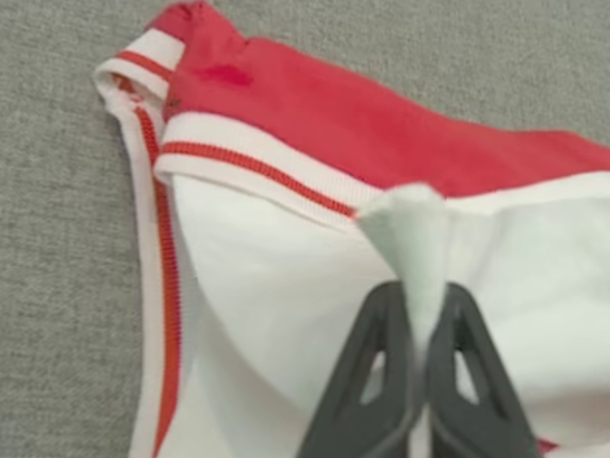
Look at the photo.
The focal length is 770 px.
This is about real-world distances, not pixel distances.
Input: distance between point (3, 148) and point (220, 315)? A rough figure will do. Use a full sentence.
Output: In the real scene, point (3, 148) and point (220, 315) are separated by 65 mm, point to point.
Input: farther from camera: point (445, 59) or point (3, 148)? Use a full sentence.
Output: Looking at point (445, 59) and point (3, 148), the one further back is point (445, 59).
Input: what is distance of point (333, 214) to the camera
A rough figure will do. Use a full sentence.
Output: The estimated depth of point (333, 214) from the camera is 180 mm.
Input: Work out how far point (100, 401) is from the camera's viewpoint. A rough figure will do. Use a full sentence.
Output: From the lens, point (100, 401) is about 160 mm away.
